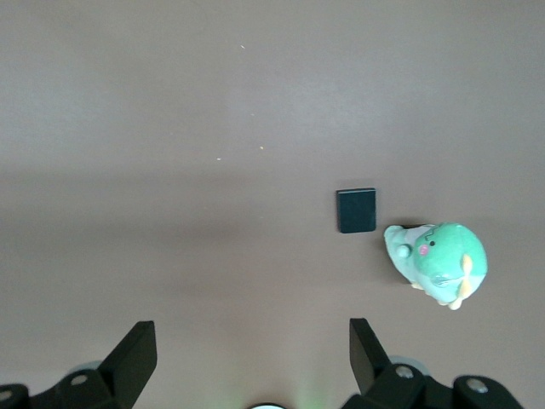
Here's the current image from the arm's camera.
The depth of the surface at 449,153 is 61 cm.
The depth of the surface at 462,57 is 57 cm.
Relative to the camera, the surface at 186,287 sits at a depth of 67 cm.
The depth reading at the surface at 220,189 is 62 cm.
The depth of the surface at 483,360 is 70 cm.
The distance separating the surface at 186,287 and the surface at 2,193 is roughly 39 cm.
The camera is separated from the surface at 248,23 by 56 cm.
